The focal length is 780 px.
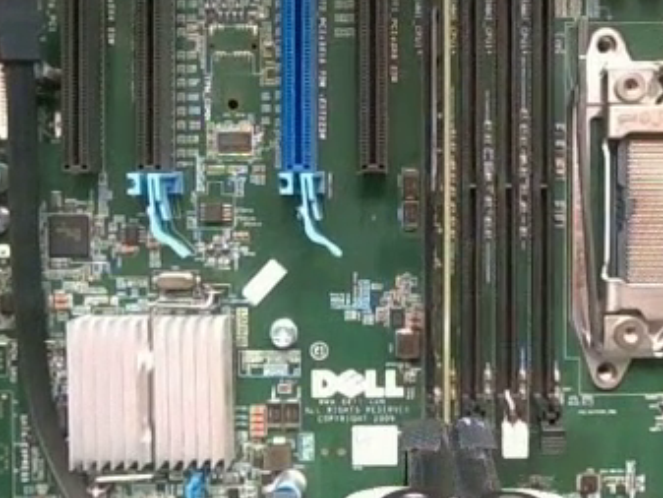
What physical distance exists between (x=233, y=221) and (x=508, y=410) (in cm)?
9.4

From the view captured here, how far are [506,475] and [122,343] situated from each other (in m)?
0.115

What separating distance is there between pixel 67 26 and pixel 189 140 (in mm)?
45

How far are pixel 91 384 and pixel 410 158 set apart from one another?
4.25 inches

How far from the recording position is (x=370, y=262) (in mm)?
224

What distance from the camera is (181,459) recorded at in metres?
0.224

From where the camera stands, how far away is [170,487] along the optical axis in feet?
0.761

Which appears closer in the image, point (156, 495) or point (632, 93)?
point (632, 93)

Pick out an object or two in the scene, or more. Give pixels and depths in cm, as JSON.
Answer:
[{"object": "long thin green ram stick", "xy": [449, 142], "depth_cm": 21.6}]

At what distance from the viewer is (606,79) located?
0.210m

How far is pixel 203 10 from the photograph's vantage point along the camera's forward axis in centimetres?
22.1

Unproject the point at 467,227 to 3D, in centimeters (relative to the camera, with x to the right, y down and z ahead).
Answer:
(3.9, -0.6, 21.8)

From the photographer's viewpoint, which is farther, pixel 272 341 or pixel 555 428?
pixel 272 341

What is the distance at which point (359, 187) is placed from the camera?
8.74 inches

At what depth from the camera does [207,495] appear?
23.2cm

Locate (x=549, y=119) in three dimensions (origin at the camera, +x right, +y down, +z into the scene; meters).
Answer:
(0.062, -0.037, 0.213)

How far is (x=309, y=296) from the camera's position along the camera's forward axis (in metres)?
0.226
